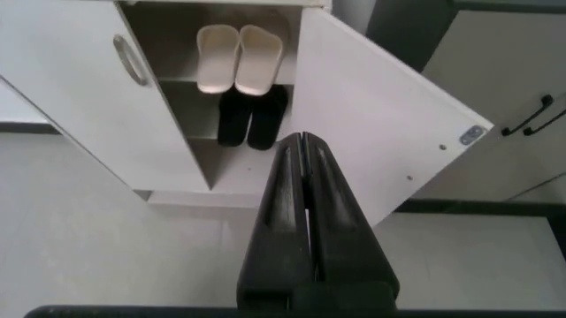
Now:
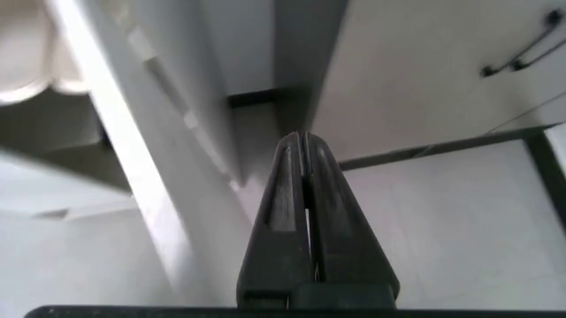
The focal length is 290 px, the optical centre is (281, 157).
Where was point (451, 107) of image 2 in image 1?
[479, 160]
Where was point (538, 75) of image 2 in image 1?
[547, 144]
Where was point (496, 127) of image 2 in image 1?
[519, 193]
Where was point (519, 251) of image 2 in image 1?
out of view
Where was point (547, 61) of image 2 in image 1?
[552, 133]
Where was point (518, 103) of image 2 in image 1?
[536, 170]
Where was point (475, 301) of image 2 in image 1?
out of view
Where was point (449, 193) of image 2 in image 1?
[475, 252]
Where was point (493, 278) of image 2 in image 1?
out of view
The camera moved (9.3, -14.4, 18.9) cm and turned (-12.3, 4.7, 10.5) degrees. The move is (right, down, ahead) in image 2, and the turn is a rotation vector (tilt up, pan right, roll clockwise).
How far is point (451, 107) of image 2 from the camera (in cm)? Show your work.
Same point in image 1: (479, 160)
Lens distortion: small
Without the rotation = (479, 160) rotated by (12.3, -4.7, -10.5) degrees = (444, 65)
Disparity in y = 65 - 107 = -42 px
Pixels from centre = 65 - 157 = -92 px
Depth = (focal length * move down - pixels from centre * move ahead) / disparity = (290 * (-14.4) - (-92) * 18.9) / (-42) = (-4176 - (-1738.8)) / (-42) = -2437.2 / (-42) = 58.0 cm
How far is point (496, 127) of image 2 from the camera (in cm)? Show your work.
Same point in image 1: (519, 193)
Lens distortion: small
Without the rotation = (519, 193) rotated by (12.3, -4.7, -10.5) degrees = (481, 91)
Disparity in y = 91 - 127 = -36 px
Pixels from centre = 91 - 157 = -66 px
Depth = (focal length * move down - pixels from centre * move ahead) / disparity = (290 * (-14.4) - (-66) * 18.9) / (-36) = (-4176 - (-1247.4)) / (-36) = -2928.6 / (-36) = 81.3 cm
